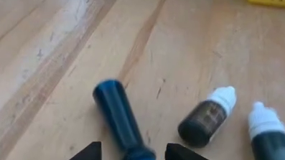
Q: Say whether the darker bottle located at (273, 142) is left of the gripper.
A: no
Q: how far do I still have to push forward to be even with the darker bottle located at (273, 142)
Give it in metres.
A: approx. 0.007 metres
